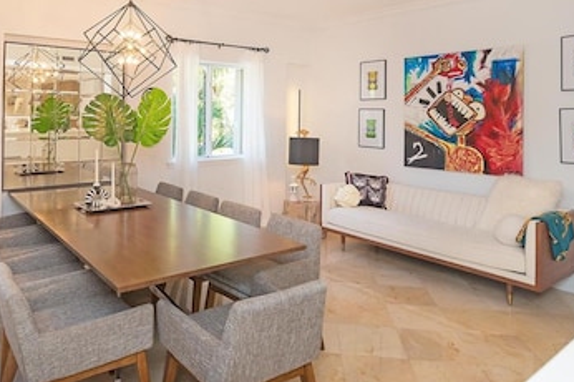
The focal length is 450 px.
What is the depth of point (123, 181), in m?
3.27
